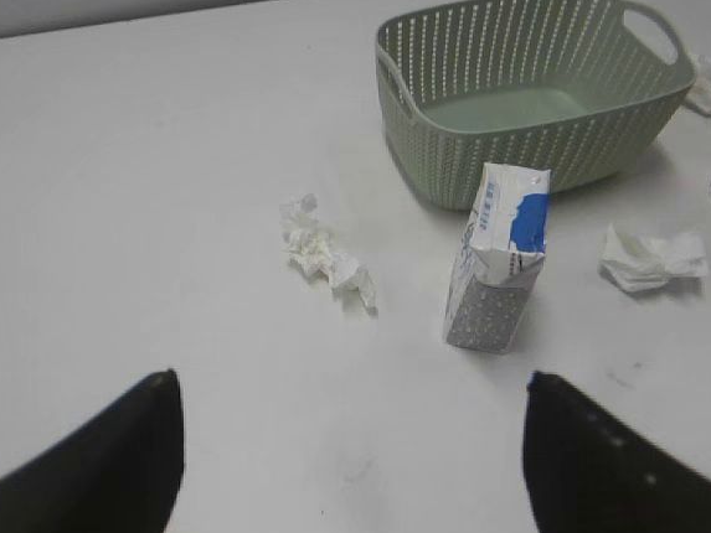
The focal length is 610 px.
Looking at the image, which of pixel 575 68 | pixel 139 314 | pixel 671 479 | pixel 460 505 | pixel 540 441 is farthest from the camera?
pixel 575 68

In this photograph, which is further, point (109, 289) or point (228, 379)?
point (109, 289)

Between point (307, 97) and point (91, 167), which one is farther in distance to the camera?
point (307, 97)

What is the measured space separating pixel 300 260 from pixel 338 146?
13.8 cm

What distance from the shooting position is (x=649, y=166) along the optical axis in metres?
0.500

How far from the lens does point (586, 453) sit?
3.67 inches

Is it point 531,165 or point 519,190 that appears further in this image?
point 531,165

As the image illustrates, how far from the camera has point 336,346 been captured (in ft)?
1.297

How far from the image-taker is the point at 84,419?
0.364 meters

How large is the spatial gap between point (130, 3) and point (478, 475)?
579 millimetres

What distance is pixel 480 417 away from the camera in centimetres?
36.8

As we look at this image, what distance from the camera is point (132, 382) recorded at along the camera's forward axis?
0.378 m

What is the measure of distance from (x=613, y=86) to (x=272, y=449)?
0.396 m

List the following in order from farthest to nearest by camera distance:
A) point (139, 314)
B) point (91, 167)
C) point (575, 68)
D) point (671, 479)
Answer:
point (575, 68), point (91, 167), point (139, 314), point (671, 479)

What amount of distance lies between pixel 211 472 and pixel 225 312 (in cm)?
10.7

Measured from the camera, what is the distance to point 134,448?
0.316ft

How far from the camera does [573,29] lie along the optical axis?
0.518 meters

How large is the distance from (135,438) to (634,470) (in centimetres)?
7.3

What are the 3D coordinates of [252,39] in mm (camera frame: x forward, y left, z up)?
(609, 104, 230)

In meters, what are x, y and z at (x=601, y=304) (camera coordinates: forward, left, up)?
(0.419, -0.166, -0.025)

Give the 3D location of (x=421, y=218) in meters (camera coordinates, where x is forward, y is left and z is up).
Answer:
(0.463, -0.050, 0.036)

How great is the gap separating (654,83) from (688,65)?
1.24 inches

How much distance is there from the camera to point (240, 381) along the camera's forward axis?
14.93 inches
